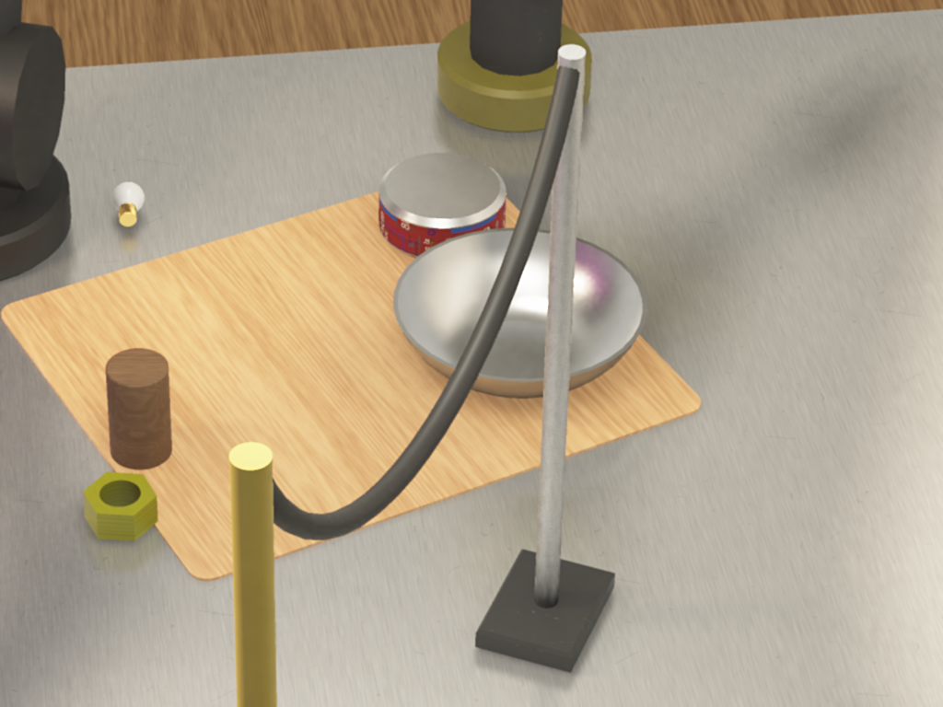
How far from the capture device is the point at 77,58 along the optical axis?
410.0 centimetres

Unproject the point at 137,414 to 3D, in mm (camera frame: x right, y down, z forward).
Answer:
(-201, 37, 2035)

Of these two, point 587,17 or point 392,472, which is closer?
point 392,472

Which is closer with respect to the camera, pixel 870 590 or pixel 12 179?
pixel 870 590

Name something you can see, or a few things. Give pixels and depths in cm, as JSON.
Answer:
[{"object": "can", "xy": [438, 201], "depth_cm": 223.2}, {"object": "bowl", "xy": [516, 359], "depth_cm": 215.0}]

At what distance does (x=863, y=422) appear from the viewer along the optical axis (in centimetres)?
211.8

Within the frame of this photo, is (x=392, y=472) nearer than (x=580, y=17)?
Yes

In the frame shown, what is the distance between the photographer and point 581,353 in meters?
2.15

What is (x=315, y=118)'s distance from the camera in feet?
7.78

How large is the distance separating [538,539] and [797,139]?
54.2 centimetres

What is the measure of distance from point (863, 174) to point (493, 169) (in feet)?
0.87

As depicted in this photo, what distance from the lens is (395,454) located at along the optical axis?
6.823 feet

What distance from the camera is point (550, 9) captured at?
233.5 cm

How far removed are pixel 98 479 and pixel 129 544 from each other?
0.148 feet

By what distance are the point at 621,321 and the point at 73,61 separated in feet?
6.74

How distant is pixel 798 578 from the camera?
2.00 meters

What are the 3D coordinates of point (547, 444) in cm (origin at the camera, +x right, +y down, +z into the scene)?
(4.2, 5.1, 187.8)

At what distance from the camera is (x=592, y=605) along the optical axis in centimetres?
195.5
